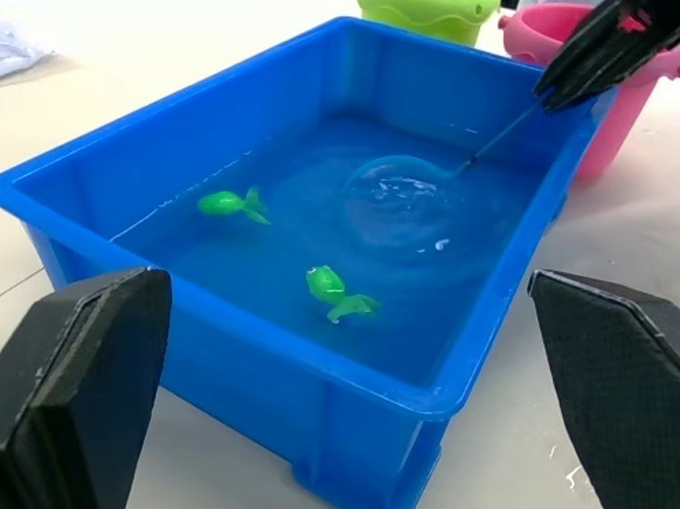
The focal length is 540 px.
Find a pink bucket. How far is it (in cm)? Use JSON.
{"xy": [552, 19], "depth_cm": 37.1}
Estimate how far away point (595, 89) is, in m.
0.27
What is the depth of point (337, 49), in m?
0.36
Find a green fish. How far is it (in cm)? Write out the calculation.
Location: (220, 204)
Edges: (199, 205), (263, 205)
Apparent size = 263 - 199 = 64 px
Physical size: about 3.6 cm
Distance from the camera = focal length * physical size / apparent size = 540 * 3.6 / 64 = 30.4 cm
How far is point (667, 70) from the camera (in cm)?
29.8
